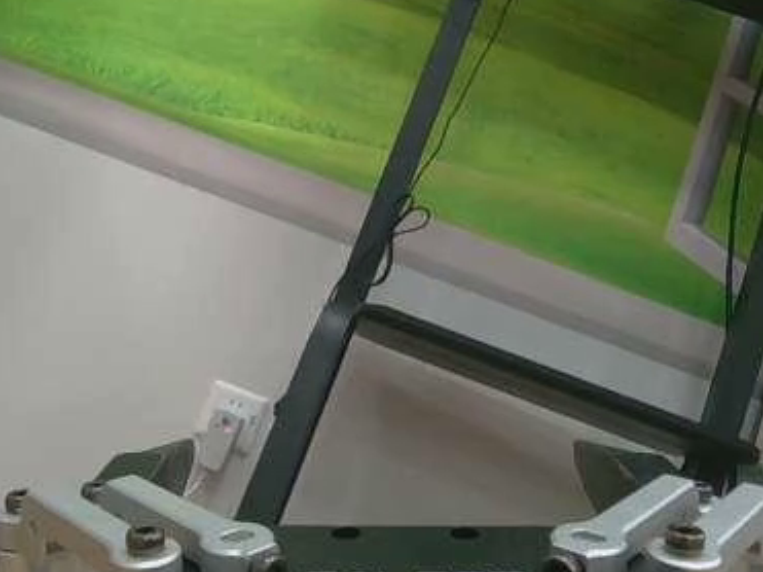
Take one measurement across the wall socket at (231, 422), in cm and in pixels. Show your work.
Actual size ≈ 12.2 cm
Edges: (213, 469), (244, 389)
Size in pixels = sqrt((244 - 213)^2 + (469 - 389)^2) = 86 px
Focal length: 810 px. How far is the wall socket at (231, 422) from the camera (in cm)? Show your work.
Depth = focal length * actual size / size in pixels = 810 * 12.2 / 86 = 114.9 cm
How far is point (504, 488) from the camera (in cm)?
116.5
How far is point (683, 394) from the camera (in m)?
1.189
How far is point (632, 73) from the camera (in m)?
1.261
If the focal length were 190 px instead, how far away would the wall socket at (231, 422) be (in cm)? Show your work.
Depth = focal length * actual size / size in pixels = 190 * 12.2 / 86 = 27.0 cm
